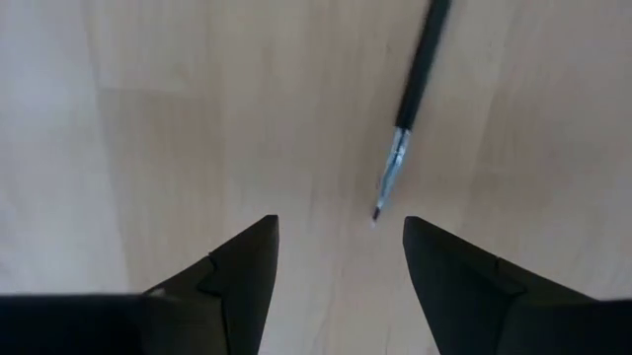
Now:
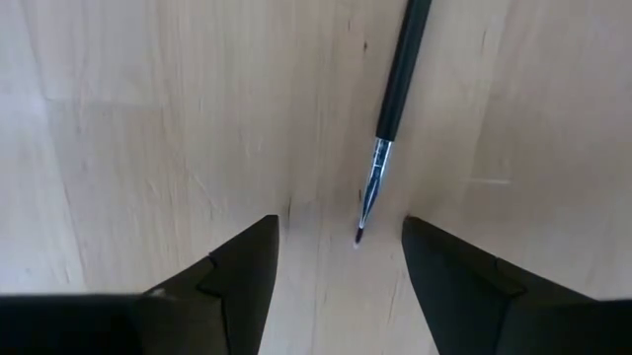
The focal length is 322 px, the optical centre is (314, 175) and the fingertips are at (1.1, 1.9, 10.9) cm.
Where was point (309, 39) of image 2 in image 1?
[339, 41]
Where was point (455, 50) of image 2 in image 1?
[466, 52]
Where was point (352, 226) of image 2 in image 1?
[370, 208]
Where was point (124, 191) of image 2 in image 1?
[165, 175]
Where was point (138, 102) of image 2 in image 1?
[183, 94]
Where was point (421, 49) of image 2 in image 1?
[438, 50]
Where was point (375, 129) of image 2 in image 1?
[395, 120]
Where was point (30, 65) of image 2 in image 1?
[88, 58]
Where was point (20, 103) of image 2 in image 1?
[77, 91]
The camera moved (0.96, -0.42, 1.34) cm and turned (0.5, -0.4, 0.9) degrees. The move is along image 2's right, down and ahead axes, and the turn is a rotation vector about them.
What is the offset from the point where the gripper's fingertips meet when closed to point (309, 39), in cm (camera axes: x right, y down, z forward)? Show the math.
Same point in image 1: (339, 41)
Lens distortion: small
With the camera's turn undone = (339, 41) rotated by (-0.5, 0.4, -0.9) degrees = (339, 44)
Disparity in x = 339 - 309 = 30 px
Pixels from centre = 339 - 314 = 25 px
Depth = (focal length × move right - pixels from centre × move ahead) / disparity = (322 × 0.96 - 25 × 1.34) / 30 = (309.12 - 33.5) / 30 = 275.62 / 30 = 9.2 cm
Right of the camera = (x - centre x) × depth / focal length = (309 - 314) × 9.2 / 322 = -0.1 cm
Down from the camera = (y - centre y) × depth / focal length = (39 - 175) × 9.2 / 322 = -3.9 cm
Offset = (right, down, depth) - fingertips = (-0.1, -3.9, 9.2) - (1.1, 1.9, 10.9) = (-1.2, -5.8, -1.7) cm
Between the fingers? no
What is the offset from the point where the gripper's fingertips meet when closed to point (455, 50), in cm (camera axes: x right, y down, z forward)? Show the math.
Same point in image 1: (466, 52)
Lens distortion: small
With the camera's turn undone = (466, 52) rotated by (-0.5, 0.4, -0.9) degrees = (466, 52)
Disparity in x = 466 - 455 = 11 px
Pixels from centre = 466 - 314 = 152 px
Depth = (focal length × move right - pixels from centre × move ahead) / disparity = (322 × 0.96 - 152 × 1.34) / 11 = (309.12 - 203.68) / 11 = 105.44 / 11 = 9.6 cm
Right of the camera = (x - centre x) × depth / focal length = (455 - 314) × 9.6 / 322 = 4.2 cm
Down from the camera = (y - centre y) × depth / focal length = (50 - 175) × 9.6 / 322 = -3.7 cm
Offset = (right, down, depth) - fingertips = (4.2, -3.7, 9.6) - (1.1, 1.9, 10.9) = (3.1, -5.6, -1.3) cm
Between the fingers? no
